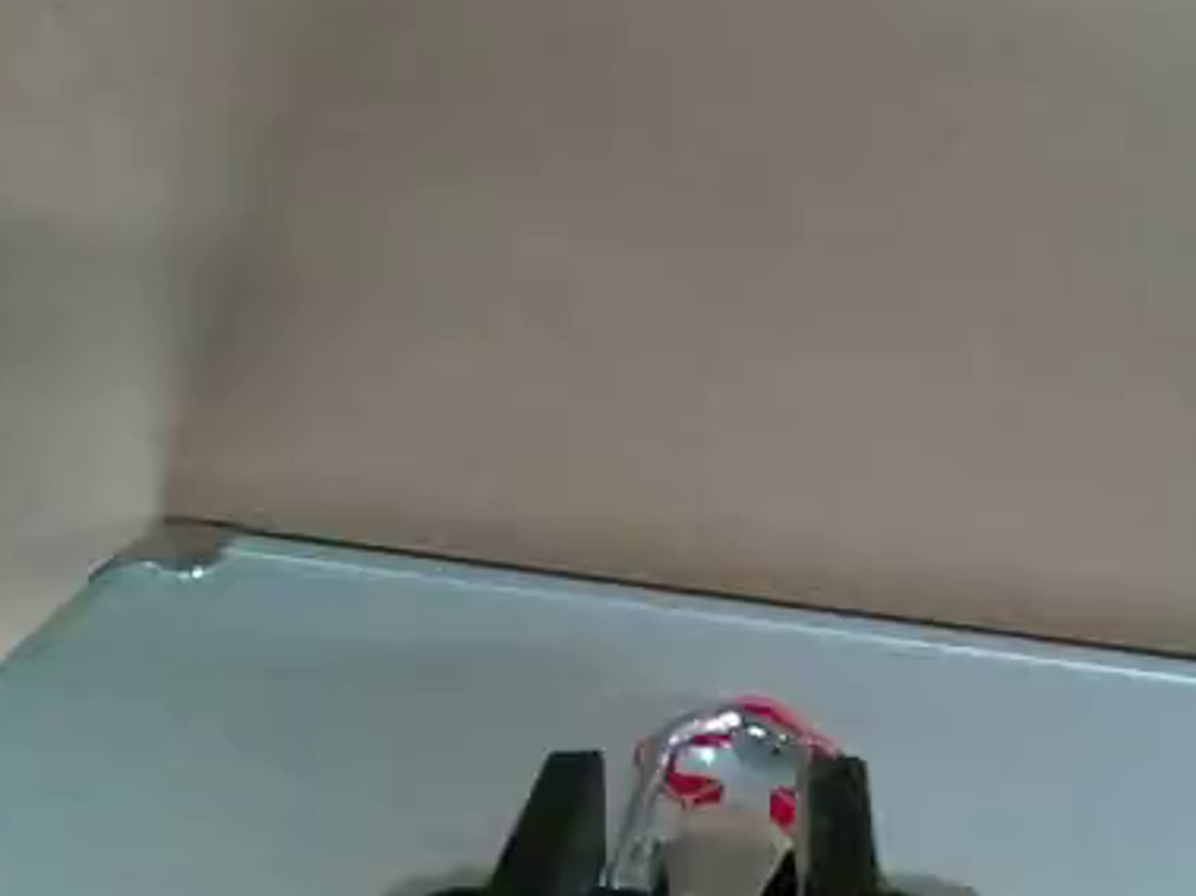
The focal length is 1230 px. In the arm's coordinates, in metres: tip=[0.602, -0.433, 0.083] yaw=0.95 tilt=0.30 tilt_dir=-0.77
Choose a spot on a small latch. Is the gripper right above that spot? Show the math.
Small latch: at (724, 777)
Spot straight below the gripper: (714, 798)
Gap right in the picture: about 0.000 m
Gap up in the picture: about -0.011 m
Picture right, in the arm's axes = (cos(yaw), sin(yaw)) = (cos(0.95), sin(0.95)) = (0.582, 0.813)
Picture up, in the arm's axes = (-sin(yaw), cos(yaw)) = (-0.813, 0.582)
Move = gap right * picture right + gap up * picture up = 0.000 * (0.582, 0.813) + (-0.011) * (-0.813, 0.582) = (0.009, -0.006) m
Target = tip + move = (0.602, -0.433) + (0.009, -0.006) = (0.611, -0.439) m
Length of the move = sqrt(0.009^2 + (-0.006)^2) = 0.011 m
Lined up (within 0.02 m)? 0.011 < 0.02, so yes
